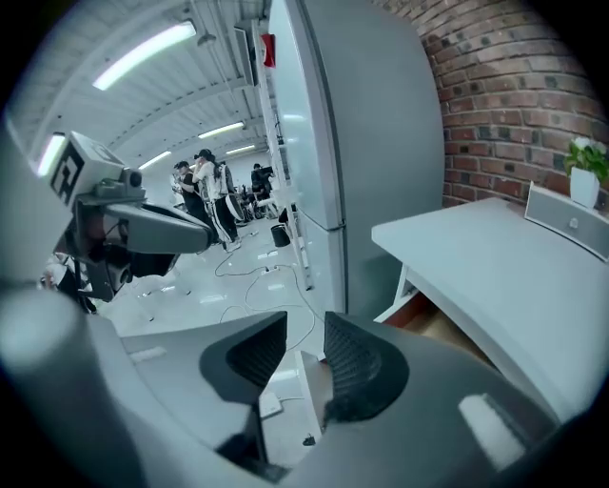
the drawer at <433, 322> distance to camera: 22.8 cm
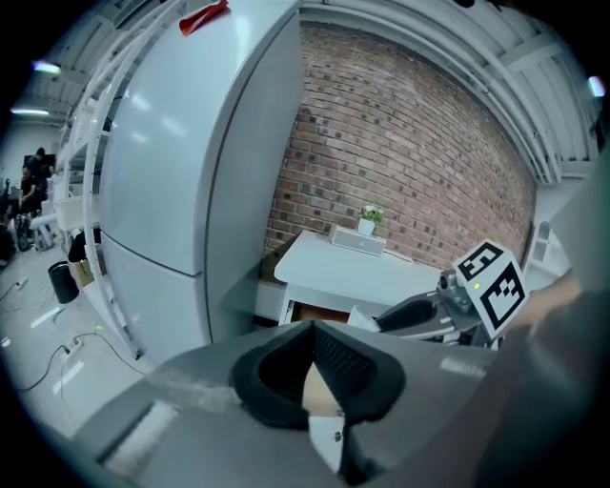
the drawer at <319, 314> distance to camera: 44.7 cm
